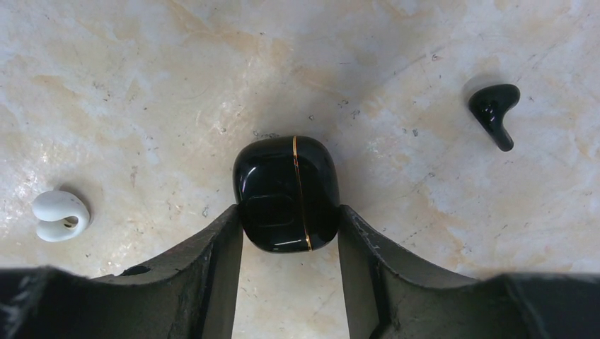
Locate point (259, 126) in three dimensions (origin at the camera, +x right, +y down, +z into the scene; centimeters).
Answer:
(-1.8, -2.1, 13.8)

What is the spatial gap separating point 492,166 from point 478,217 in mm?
27

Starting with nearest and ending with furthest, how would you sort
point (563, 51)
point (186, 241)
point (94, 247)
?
point (186, 241) → point (563, 51) → point (94, 247)

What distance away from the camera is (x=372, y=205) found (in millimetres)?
150

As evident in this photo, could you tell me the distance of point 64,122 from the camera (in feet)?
0.47

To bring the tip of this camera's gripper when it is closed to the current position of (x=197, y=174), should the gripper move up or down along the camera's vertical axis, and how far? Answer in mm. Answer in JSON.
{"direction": "up", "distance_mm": 19}

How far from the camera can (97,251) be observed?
16.7 centimetres

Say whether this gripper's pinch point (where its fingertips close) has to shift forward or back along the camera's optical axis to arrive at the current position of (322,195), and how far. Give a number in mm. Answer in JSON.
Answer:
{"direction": "back", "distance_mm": 21}

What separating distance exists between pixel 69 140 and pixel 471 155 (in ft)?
0.62

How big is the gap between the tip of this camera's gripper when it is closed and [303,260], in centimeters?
3.0

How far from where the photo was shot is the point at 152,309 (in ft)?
0.17

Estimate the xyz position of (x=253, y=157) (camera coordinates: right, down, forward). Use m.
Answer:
(-0.019, -0.006, 0.126)

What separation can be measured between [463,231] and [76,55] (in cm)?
19.7

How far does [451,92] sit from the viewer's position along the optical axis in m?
0.13

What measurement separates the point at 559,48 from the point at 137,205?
7.95 inches

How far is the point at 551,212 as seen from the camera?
14.7 cm

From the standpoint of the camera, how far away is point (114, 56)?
0.13m

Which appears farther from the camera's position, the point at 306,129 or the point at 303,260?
the point at 303,260

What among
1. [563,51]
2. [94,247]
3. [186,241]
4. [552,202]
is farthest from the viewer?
[94,247]

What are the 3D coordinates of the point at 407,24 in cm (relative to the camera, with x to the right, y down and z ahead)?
(4.3, -5.9, 12.1)

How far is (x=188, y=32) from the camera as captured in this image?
0.13 m

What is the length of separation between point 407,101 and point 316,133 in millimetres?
42

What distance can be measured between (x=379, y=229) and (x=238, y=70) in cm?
10.1

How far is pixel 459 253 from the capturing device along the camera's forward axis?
0.514 feet

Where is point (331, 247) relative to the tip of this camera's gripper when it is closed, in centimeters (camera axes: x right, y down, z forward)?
(2.0, 1.9, 1.0)

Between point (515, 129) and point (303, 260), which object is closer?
point (515, 129)
